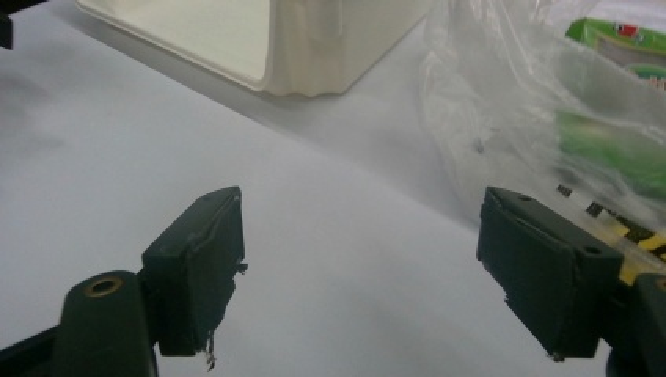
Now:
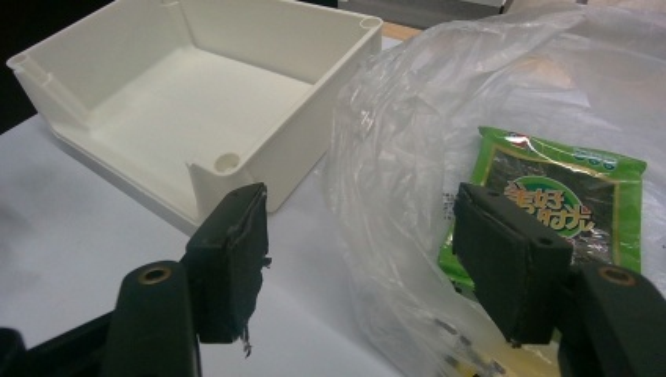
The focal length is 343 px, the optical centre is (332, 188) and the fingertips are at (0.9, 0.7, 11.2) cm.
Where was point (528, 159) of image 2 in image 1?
[638, 49]
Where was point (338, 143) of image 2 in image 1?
out of view
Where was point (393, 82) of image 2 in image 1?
out of view
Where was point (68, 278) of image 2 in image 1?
[96, 147]
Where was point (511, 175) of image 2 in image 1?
[620, 61]
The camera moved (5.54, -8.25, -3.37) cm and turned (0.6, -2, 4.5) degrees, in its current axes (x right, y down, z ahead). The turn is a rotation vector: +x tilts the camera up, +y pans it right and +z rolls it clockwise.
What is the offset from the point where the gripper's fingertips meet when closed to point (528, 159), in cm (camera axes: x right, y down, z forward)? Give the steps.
Match in image 1: (638, 49)
Lens distortion: small
With the camera's turn undone = (638, 49) rotated by (-0.6, 2, -4.5) degrees = (646, 24)
Parallax in y = 24 - 159 = -135 px
Pixels from centre = 24 - 188 = -164 px
Depth = (focal length × move down - pixels from centre × move ahead) / parallax = (343 × (-8.25) - (-164) × (-3.37)) / (-135) = (-2829.75 - 552.68) / (-135) = -3382.43 / (-135) = 25.1 cm
Right of the camera = (x - centre x) × depth / focal length = (528 - 332) × 25.1 / 343 = 14.3 cm
Down from the camera = (y - centre y) × depth / focal length = (159 - 188) × 25.1 / 343 = -2.1 cm
From the fingertips = (right, down, depth) - fingertips = (14.3, -2.1, 25.1) - (0.9, 0.7, 11.2) = (13.4, -2.8, 13.9) cm
Between the fingers? no
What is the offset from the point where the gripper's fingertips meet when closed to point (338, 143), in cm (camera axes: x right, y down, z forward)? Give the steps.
Match in image 1: out of view, so can't triangulate
Estimated depth ≈ 17.6 cm
Right of the camera = (x - centre x) × depth / focal length = (338 - 332) × 17.6 / 343 = 0.3 cm
Down from the camera = (y - centre y) × depth / focal length = (143 - 188) × 17.6 / 343 = -2.3 cm
From the fingertips = (right, down, depth) - fingertips = (0.3, -2.3, 17.6) - (0.9, 0.7, 11.2) = (-0.6, -3.0, 6.4) cm
Between the fingers? no
